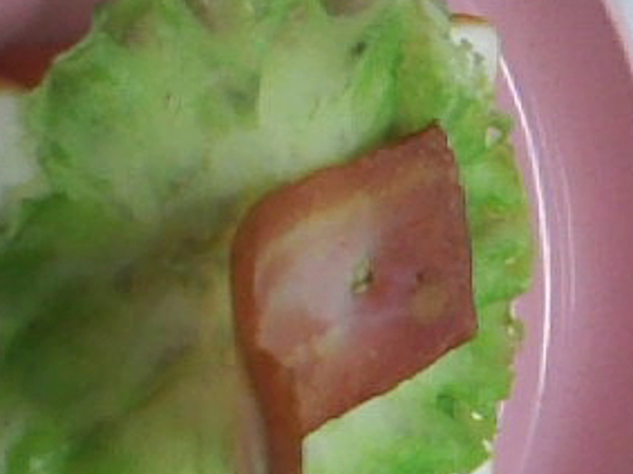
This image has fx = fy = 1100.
Query: Is the point at (511, 414) or the point at (61, 242) the nearer one?
Result: the point at (61, 242)
Query: For this image, determine the depth of the point at (544, 65). Round it.
Result: 24cm
Query: The bacon located at (361, 271) — depth? Round it.
Result: 19cm
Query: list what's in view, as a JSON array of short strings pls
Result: ["green lettuce", "reddish-brown slice of meat", "pink plate", "white bread-like pieces"]
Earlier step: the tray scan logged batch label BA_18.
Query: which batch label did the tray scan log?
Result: BA_18
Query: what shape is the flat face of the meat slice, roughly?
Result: Roughly a diamond
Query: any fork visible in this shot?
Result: No, no fork
